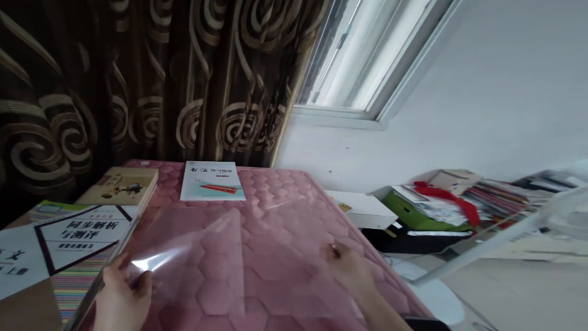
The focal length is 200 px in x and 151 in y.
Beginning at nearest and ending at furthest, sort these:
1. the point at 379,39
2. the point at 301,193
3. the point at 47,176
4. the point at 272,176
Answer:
the point at 47,176
the point at 301,193
the point at 272,176
the point at 379,39

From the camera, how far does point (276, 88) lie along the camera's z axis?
710mm

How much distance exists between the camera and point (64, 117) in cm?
29.0

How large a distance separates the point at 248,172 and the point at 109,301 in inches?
26.11

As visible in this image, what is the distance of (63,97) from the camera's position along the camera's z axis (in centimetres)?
28.0

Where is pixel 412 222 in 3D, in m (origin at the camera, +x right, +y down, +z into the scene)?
(0.662, 0.454, 1.482)

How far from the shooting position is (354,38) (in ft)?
3.73

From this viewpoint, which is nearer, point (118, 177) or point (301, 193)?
point (118, 177)

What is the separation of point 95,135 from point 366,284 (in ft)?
2.56

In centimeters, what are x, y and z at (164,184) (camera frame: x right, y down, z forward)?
(-43.9, 9.0, 58.9)

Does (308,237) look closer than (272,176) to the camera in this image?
Yes

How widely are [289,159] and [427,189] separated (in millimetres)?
894

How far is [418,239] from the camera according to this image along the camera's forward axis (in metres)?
1.49

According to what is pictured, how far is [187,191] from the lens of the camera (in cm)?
57.9

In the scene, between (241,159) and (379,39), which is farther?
(379,39)

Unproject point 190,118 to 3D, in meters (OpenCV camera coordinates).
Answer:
(-0.361, -0.229, 0.634)

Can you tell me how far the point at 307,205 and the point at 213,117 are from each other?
1.816 ft

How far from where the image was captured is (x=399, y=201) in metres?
1.55

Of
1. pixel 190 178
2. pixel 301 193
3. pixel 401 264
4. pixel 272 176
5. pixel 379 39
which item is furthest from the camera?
pixel 401 264

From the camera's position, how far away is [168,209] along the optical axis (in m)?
0.48

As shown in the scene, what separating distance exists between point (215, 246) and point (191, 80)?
684 millimetres

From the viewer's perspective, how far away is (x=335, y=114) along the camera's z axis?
3.449ft

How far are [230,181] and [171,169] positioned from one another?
252mm
